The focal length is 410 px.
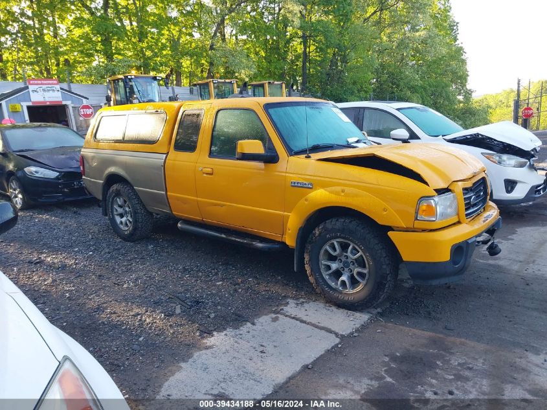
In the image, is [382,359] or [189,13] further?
[189,13]

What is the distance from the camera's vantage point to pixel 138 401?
274 cm

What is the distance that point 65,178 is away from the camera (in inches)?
313

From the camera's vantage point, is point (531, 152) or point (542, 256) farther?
point (531, 152)

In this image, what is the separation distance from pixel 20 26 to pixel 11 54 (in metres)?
3.33

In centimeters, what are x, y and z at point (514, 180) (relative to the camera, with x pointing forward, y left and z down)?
(608, -357, -36)

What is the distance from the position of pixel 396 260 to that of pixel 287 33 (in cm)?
3044

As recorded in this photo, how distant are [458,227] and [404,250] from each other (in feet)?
1.72

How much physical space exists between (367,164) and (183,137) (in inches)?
96.3

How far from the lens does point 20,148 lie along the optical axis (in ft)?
27.2

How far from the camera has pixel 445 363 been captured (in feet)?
10.0

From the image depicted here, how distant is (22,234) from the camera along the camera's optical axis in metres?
6.60

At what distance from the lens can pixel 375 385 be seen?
2.84 m

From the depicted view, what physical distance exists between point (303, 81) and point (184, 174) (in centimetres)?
2757

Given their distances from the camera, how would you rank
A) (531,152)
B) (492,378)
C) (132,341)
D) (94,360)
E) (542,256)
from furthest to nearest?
(531,152), (542,256), (132,341), (492,378), (94,360)

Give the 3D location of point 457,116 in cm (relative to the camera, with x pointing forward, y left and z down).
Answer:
(3741, -1678, -801)

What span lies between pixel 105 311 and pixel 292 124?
2.70 m

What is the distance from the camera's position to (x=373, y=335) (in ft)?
11.4

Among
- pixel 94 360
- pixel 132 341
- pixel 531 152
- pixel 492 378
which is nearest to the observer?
pixel 94 360

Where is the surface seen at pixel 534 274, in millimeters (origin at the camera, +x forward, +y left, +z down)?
(4477, -2839, 761)

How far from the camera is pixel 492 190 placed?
242 inches

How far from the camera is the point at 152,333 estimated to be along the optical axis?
3.56m

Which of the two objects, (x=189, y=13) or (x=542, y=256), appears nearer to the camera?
(x=542, y=256)
